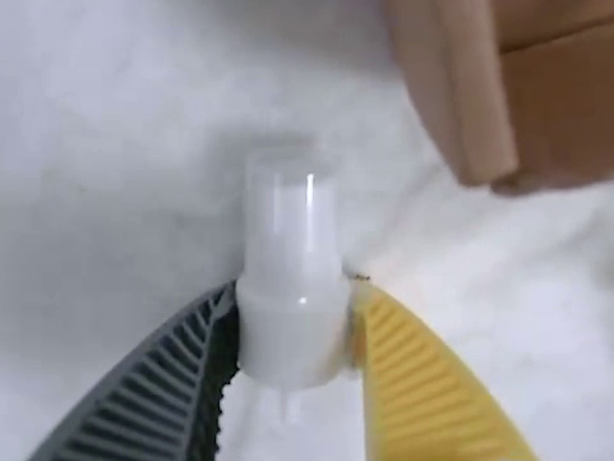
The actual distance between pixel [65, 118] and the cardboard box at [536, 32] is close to 8.6cm.
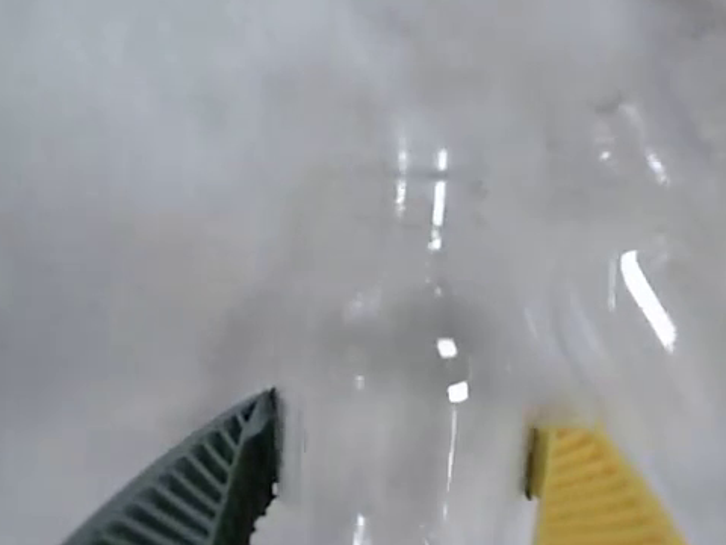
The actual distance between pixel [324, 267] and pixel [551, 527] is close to 6.0cm.
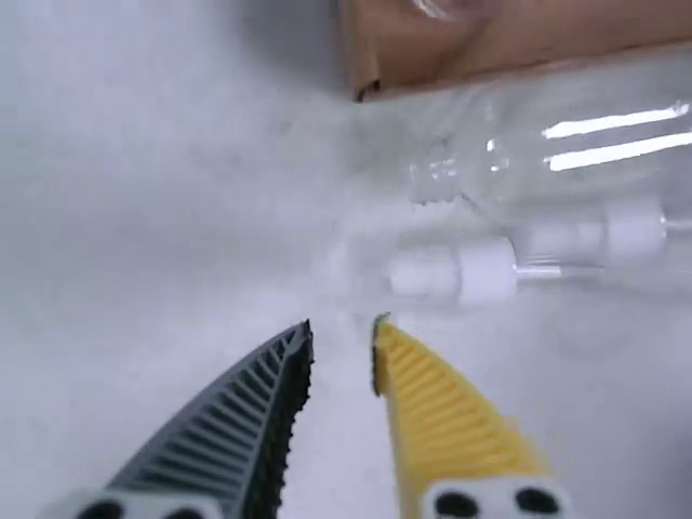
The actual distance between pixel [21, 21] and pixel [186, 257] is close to 8.9cm.
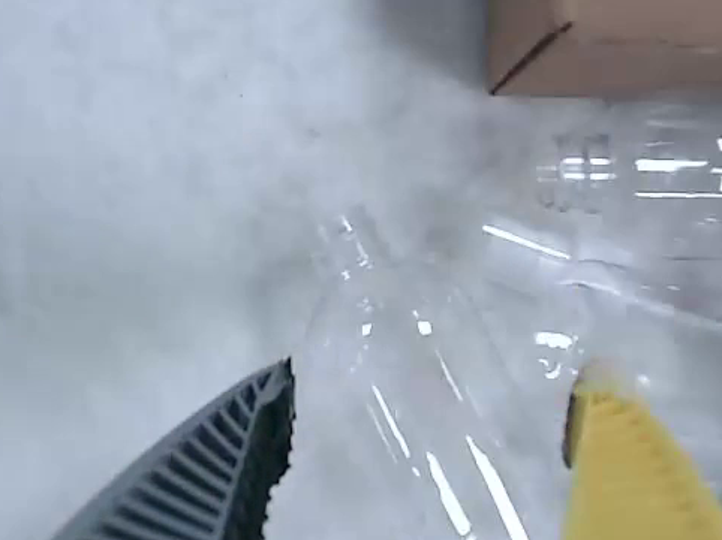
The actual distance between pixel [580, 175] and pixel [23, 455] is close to 16.3cm.
